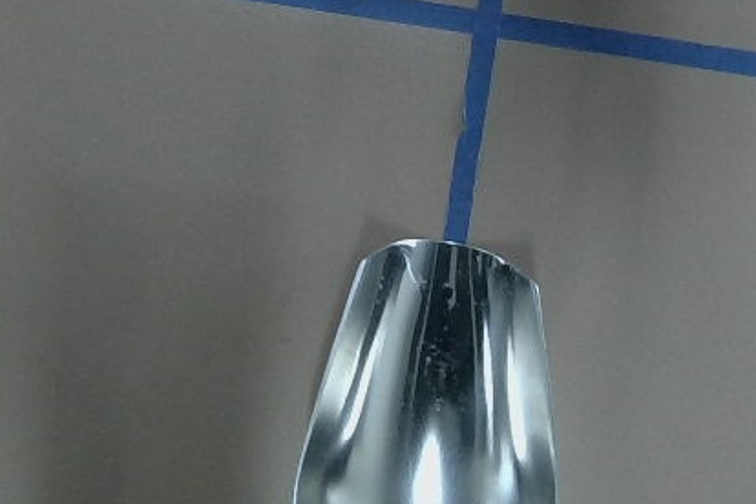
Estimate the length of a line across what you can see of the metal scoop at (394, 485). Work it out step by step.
True size ~ 9.8 cm
Edge pixels: (296, 485), (554, 485)
Size in pixels = 554 - 296 = 258 px
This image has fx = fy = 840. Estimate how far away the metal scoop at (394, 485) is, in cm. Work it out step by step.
Distance from the camera = focal length * true size / size in pixels = 840 * 9.8 / 258 = 31.9 cm
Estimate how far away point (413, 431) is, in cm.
31.9
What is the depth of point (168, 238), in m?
0.342
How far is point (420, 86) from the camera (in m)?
0.342
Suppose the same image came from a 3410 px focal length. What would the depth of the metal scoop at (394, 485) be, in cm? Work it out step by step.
Distance from the camera = focal length * true size / size in pixels = 3410 * 9.8 / 258 = 129.5 cm
